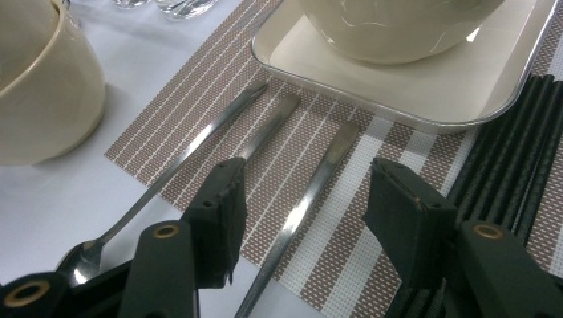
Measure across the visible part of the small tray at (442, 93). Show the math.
True size ≈ 13.4 cm
Edge pixels: (264, 66), (530, 66)
Size in the image = 530 − 264 = 266 px
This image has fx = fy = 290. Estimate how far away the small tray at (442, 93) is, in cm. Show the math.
Distance from the camera = focal length × true size ÷ size in the image = 290 × 13.4 ÷ 266 = 14.6 cm
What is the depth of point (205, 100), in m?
0.201
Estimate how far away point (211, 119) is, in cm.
19.0
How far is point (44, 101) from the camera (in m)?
0.163
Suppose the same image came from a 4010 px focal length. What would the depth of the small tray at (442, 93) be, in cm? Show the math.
Distance from the camera = focal length × true size ÷ size in the image = 4010 × 13.4 ÷ 266 = 202.0 cm
